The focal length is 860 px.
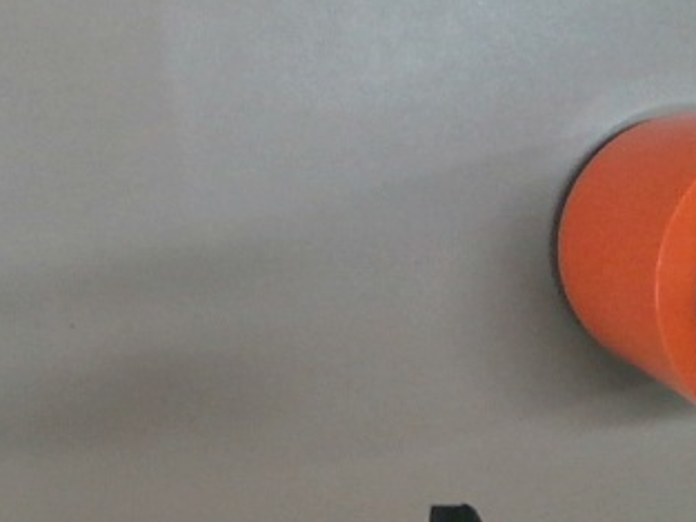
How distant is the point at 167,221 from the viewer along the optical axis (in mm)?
613

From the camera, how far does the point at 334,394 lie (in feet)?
2.11

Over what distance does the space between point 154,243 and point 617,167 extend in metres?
0.32

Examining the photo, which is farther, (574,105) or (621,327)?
(574,105)

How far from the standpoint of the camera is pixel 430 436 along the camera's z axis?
654mm

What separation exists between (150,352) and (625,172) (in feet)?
1.14

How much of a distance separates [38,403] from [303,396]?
0.651 feet

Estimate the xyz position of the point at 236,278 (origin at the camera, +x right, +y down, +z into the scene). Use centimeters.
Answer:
(-8.2, 1.3, 62.3)

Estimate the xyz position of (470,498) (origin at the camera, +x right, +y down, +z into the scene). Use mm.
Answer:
(88, 175, 664)

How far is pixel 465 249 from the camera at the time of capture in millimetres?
631

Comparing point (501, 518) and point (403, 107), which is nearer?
point (403, 107)

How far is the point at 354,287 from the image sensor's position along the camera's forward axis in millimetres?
630

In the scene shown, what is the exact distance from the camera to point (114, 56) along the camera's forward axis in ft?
1.93

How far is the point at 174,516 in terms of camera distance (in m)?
0.65

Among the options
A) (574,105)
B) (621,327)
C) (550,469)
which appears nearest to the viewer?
(621,327)

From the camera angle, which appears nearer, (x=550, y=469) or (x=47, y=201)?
(x=47, y=201)

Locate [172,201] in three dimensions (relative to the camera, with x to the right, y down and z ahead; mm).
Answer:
(-127, -43, 610)

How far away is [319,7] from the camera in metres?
0.59

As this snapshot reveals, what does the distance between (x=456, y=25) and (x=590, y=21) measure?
9.1cm

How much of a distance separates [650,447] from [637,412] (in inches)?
1.13

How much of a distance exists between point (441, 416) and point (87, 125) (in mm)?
333

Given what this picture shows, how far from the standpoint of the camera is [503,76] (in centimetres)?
61.2

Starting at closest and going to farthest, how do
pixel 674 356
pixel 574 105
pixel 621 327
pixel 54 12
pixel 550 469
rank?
1. pixel 674 356
2. pixel 621 327
3. pixel 54 12
4. pixel 574 105
5. pixel 550 469
